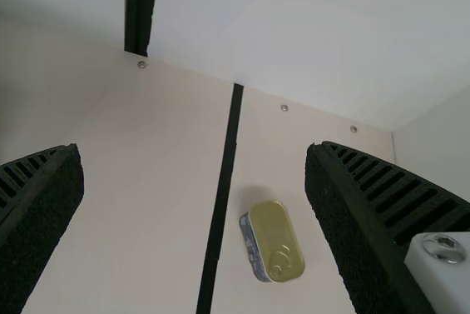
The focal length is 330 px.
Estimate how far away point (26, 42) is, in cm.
50.1
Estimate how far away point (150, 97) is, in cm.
51.7
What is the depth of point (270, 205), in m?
0.44
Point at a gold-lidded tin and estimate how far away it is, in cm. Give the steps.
Location: (277, 239)
Endpoints: (256, 203), (284, 281)
Span in the image = sqrt((284 - 256)^2 + (281 - 203)^2) = 83 px
Real span: about 10.0 cm
Depth = focal length * real span / span in the image = 330 * 10.0 / 83 = 39.8 cm
